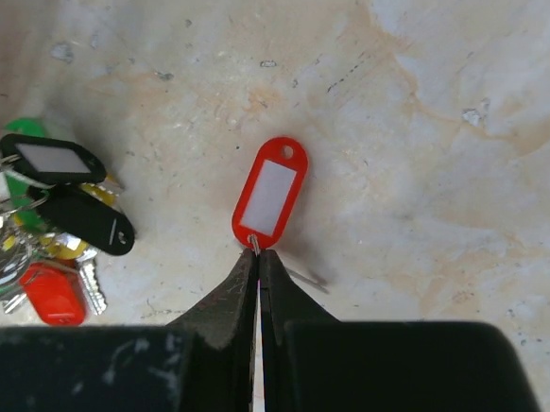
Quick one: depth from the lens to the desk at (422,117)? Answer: 6.0 in
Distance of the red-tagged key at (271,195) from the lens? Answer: 6.0 in
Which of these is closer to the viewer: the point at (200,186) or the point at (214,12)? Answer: the point at (214,12)
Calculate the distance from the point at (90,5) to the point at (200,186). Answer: 3.3 in
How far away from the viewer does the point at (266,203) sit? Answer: 6.1 in
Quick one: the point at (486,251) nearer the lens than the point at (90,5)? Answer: no
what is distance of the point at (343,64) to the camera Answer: 5.8 in
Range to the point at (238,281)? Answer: 4.2 in
